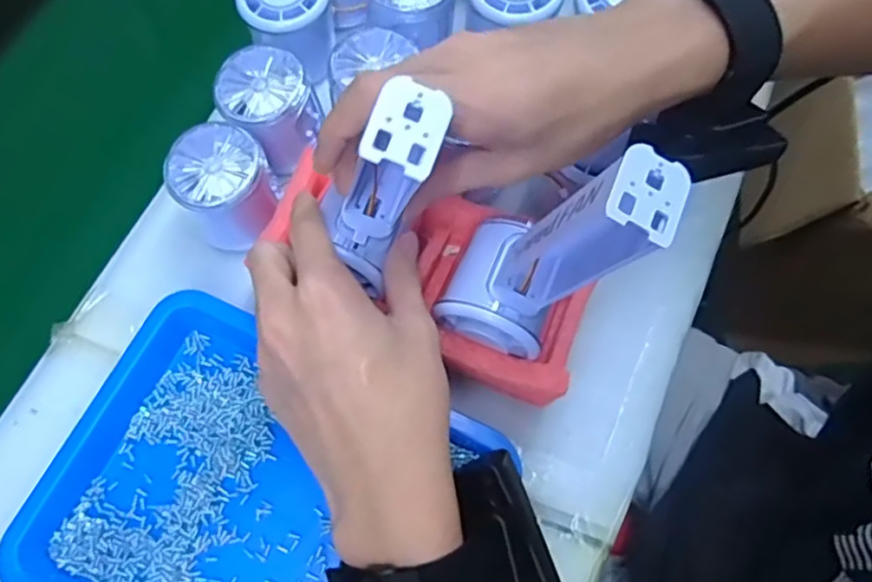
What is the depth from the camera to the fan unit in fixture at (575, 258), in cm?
27.6
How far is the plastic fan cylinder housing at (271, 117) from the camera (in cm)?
39.2
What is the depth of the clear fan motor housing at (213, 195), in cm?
37.2
